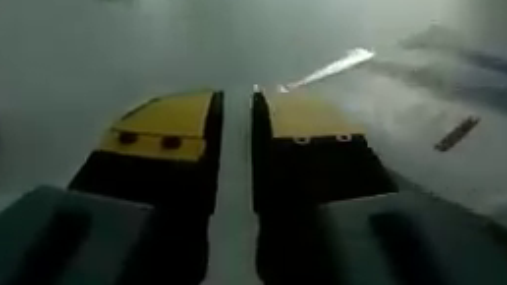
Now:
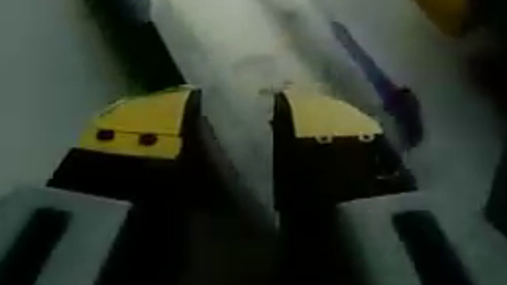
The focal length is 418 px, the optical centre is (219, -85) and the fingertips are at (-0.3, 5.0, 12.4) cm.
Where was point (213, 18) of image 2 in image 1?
[363, 108]
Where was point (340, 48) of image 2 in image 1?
[479, 69]
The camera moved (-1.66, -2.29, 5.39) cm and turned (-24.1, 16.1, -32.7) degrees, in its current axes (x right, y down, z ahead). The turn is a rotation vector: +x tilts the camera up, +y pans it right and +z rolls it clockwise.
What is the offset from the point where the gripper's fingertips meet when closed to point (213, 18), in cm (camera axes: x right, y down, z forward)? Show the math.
In image 1: (363, 108)
Lens distortion: too large to triangulate
Depth ≈ 17.8 cm
Right of the camera = (x − centre x) × depth ÷ focal length = (213 − 219) × 17.8 ÷ 418 = -0.3 cm
Down from the camera = (y − centre y) × depth ÷ focal length = (18 − (-85)) × 17.8 ÷ 418 = 4.4 cm
From the fingertips = (right, down, depth) − fingertips = (-0.3, 4.4, 17.8) − (-0.3, 5.0, 12.4) = (0.0, -0.6, 5.4) cm
Is that point where the fingertips would close? no
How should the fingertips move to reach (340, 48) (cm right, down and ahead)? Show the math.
In image 1: (479, 69)
Lens distortion: too large to triangulate
Depth ≈ 21.7 cm
Right of the camera ≈ 6.7 cm
Down from the camera ≈ 7.3 cm
From the fingertips = (right, down, depth) − fingertips = (6.7, 7.3, 21.7) − (-0.3, 5.0, 12.4) = (7.0, 2.3, 9.3) cm
Is that point where the fingertips would close? no
